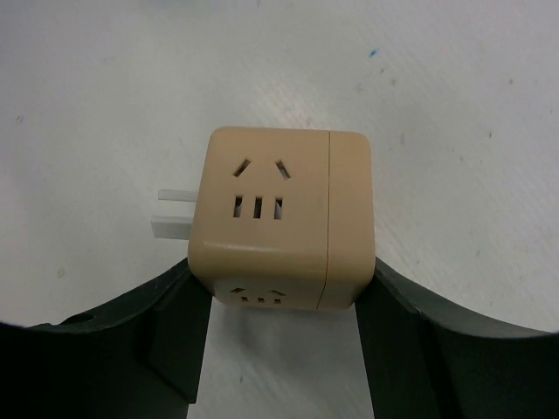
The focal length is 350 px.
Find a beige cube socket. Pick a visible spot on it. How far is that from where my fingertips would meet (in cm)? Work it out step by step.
Where the fingertips would meet: at (283, 256), depth ~ 14.9 cm
Beige cube socket: at (282, 236), depth ~ 10.6 cm
Ahead = object depth - fingertip depth = 10.6 - 14.9 = -4.3 cm
Right of the fingertips ~ 0.0 cm
Down from the fingertips ~ -1.1 cm
Distance = sqrt(ahead**2 + right**2 + down**2) = sqrt((-4.3)**2 + 0.0**2 + (-1.1)**2) = 4.4 cm
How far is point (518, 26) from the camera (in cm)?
16.5
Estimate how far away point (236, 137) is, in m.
0.12
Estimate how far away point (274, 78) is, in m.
0.18
